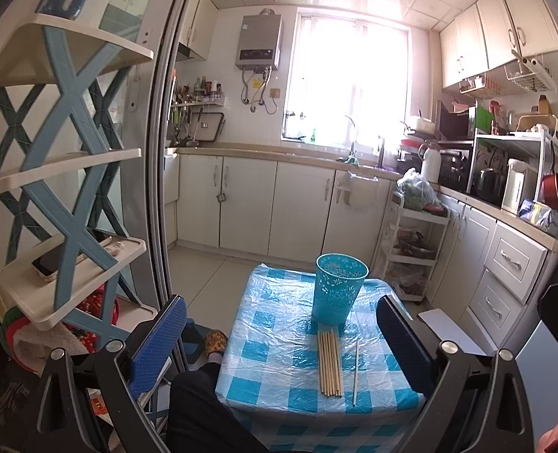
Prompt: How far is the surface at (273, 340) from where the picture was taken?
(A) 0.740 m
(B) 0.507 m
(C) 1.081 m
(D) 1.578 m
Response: B

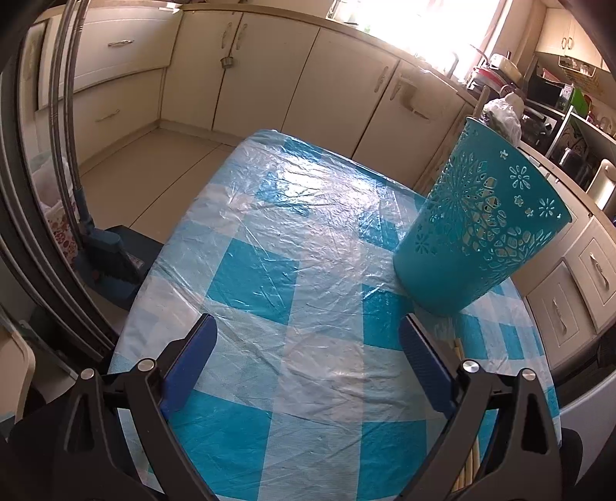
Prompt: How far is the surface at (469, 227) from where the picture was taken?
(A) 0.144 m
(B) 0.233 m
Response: A

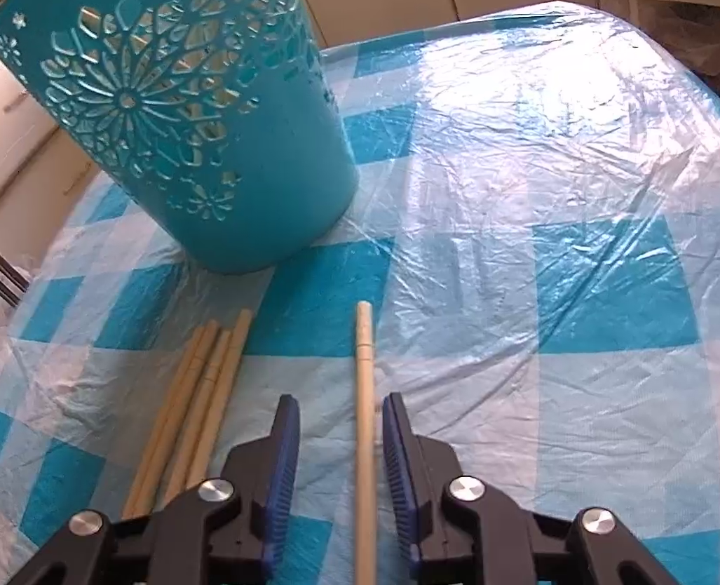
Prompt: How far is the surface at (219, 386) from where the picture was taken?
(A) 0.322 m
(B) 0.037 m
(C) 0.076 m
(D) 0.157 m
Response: D

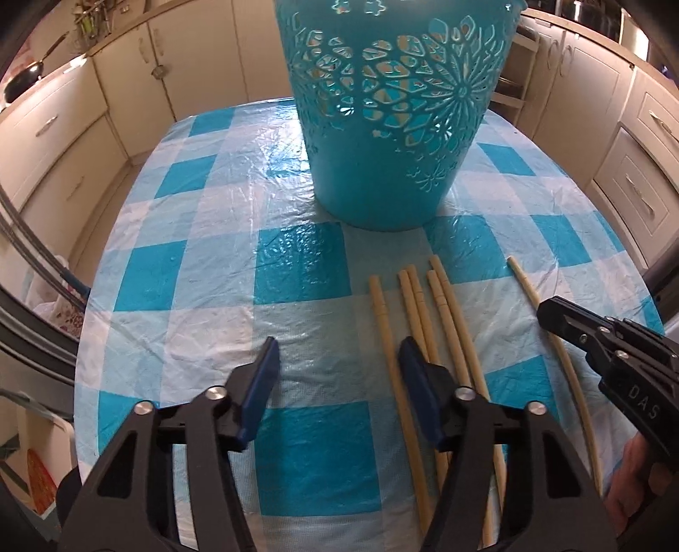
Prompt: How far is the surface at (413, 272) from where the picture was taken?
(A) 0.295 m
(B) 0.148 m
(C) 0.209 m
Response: B

